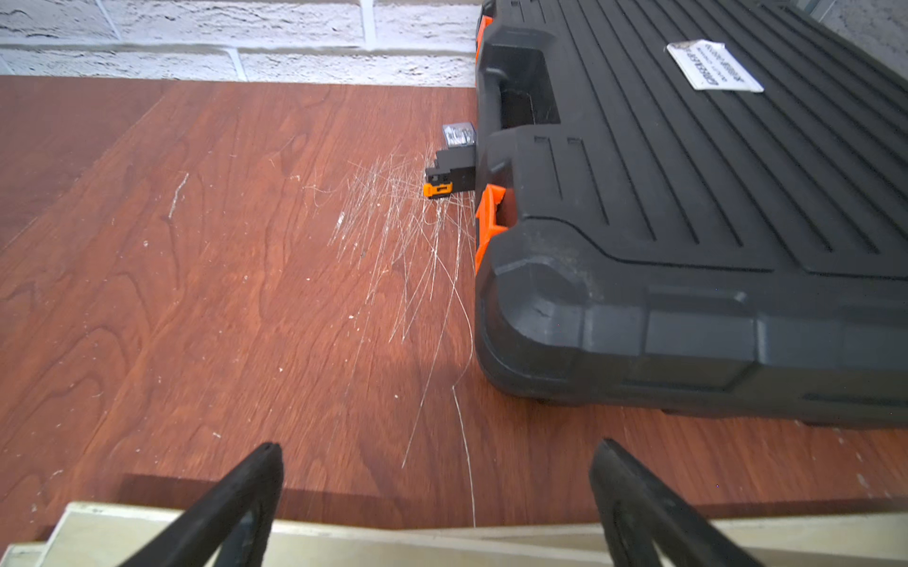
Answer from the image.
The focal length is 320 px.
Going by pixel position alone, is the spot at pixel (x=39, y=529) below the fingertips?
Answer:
yes
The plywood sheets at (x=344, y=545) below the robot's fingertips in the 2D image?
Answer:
yes
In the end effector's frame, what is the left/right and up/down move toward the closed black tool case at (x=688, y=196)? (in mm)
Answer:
107 mm to the right and 56 mm up
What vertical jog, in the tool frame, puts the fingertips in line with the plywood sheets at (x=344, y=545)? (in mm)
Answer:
66 mm down
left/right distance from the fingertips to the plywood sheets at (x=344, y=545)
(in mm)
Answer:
40 mm to the left
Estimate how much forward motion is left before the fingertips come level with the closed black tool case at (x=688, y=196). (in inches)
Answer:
roughly 3.0 in
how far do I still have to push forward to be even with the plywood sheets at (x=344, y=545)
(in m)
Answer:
roughly 0.010 m
